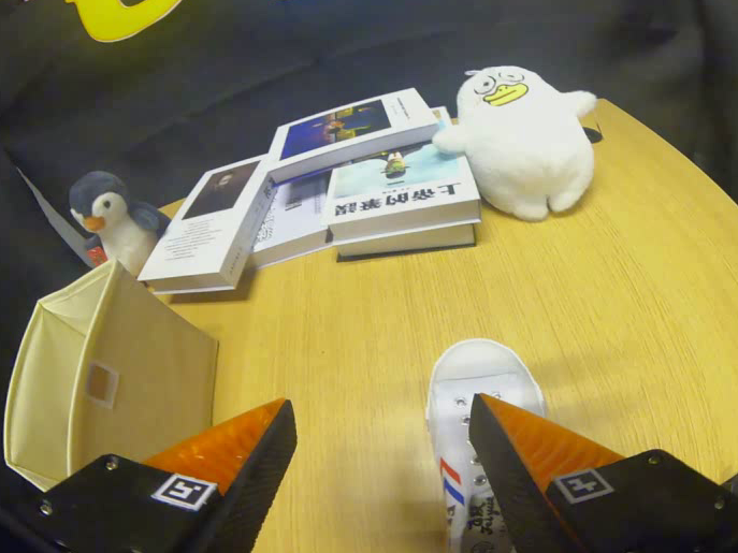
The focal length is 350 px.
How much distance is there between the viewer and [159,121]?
2.041ft

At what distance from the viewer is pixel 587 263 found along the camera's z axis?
0.311 metres

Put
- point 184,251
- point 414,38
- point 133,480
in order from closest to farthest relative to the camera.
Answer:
point 133,480
point 184,251
point 414,38

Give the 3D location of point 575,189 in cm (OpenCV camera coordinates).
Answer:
(22.7, -10.9, 33.1)

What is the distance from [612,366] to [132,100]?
38.31 inches

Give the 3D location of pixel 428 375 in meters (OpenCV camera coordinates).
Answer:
(0.052, 0.102, 0.302)

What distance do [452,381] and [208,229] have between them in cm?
38.3

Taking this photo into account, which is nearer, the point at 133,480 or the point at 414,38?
the point at 133,480

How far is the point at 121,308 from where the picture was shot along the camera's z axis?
26.1 cm

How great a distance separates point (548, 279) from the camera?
12.51 inches

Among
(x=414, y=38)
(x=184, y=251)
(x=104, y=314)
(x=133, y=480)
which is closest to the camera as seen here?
(x=133, y=480)

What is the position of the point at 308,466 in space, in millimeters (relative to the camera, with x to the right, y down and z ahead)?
(-56, 200, 276)

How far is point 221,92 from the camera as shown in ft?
1.953

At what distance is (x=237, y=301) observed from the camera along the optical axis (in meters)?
0.443

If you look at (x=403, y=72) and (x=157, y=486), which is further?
(x=403, y=72)

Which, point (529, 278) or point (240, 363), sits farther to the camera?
point (240, 363)

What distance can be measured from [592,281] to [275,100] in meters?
0.679

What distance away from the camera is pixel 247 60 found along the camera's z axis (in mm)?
544

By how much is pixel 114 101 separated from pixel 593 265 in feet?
3.147

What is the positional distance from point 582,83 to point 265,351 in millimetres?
802

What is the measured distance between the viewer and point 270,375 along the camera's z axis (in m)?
0.355

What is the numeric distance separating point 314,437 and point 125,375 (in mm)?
183

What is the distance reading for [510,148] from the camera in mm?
322
